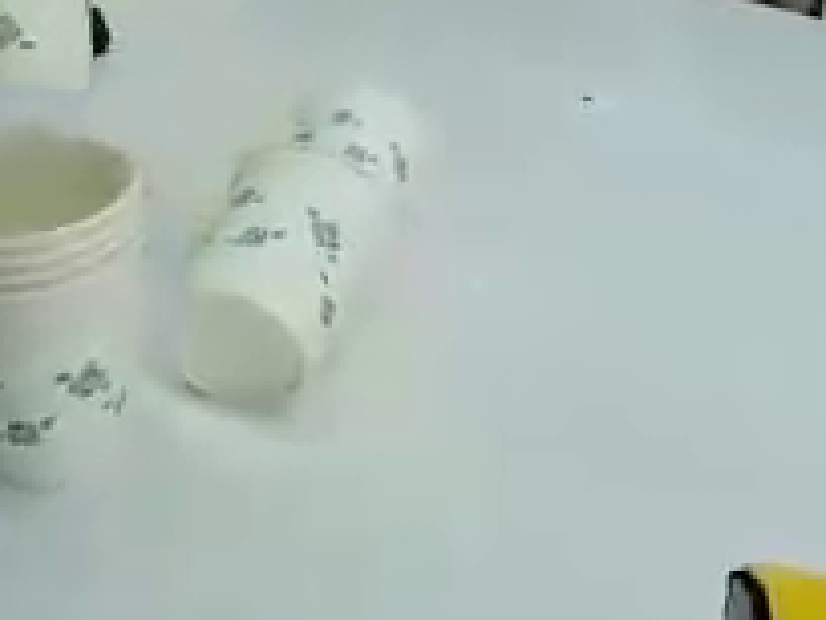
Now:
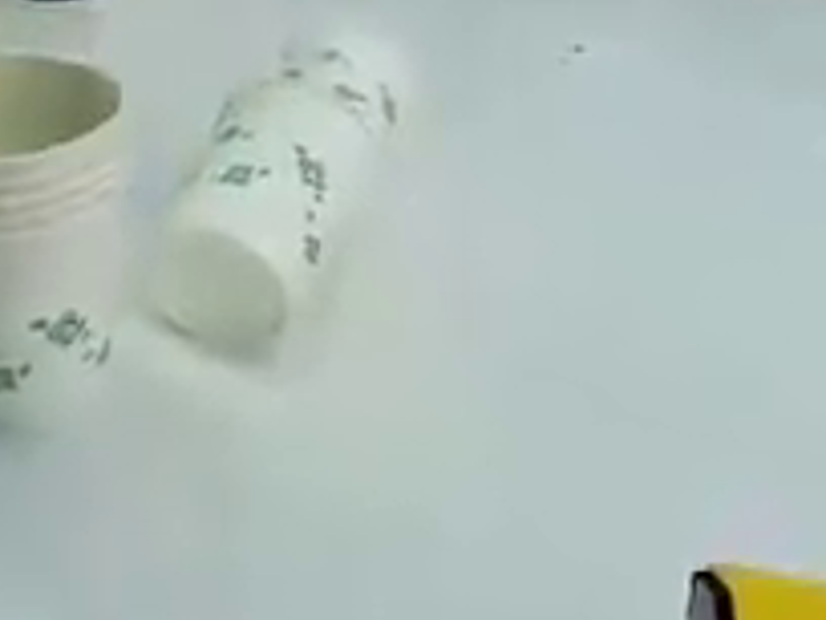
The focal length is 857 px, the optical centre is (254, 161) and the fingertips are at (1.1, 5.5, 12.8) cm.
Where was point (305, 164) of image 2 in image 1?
[318, 225]
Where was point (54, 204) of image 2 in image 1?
[70, 263]
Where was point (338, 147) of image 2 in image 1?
[350, 207]
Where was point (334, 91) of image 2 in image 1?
[345, 152]
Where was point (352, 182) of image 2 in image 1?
[366, 240]
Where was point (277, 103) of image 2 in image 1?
[289, 166]
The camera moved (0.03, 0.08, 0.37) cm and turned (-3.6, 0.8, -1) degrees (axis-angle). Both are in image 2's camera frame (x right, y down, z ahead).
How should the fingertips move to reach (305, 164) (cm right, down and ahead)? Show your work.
In image 1: (318, 225)
Lens distortion: small
With the camera's turn undone = (318, 225) rotated by (3.6, -0.8, 1) degrees = (305, 172)
Shift in y = 172 - 164 = 8 px, too small to triangulate
Depth ≈ 30.1 cm
Right of the camera = (x - centre x) * depth / focal length = (305 - 254) * 30.1 / 857 = 1.8 cm
Down from the camera = (y - centre y) * depth / focal length = (164 - 161) * 30.1 / 857 = 0.1 cm
From the fingertips = (right, down, depth) - fingertips = (1.8, 0.1, 30.1) - (1.1, 5.5, 12.8) = (0.7, -5.4, 17.3) cm
Is that point where the fingertips would close? no
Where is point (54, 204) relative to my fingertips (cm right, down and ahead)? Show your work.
In image 1: (70, 263)
Lens distortion: small
With the camera's turn undone = (70, 263) rotated by (3.6, -0.8, 1) degrees = (57, 206)
Shift in x = 57 - 54 = 3 px, too small to triangulate
Depth ≈ 22.0 cm
Right of the camera = (x - centre x) * depth / focal length = (54 - 254) * 22.0 / 857 = -5.1 cm
Down from the camera = (y - centre y) * depth / focal length = (204 - 161) * 22.0 / 857 = 1.1 cm
From the fingertips = (right, down, depth) - fingertips = (-5.1, 1.1, 22.0) - (1.1, 5.5, 12.8) = (-6.2, -4.4, 9.2) cm
Is that point where the fingertips would close? no
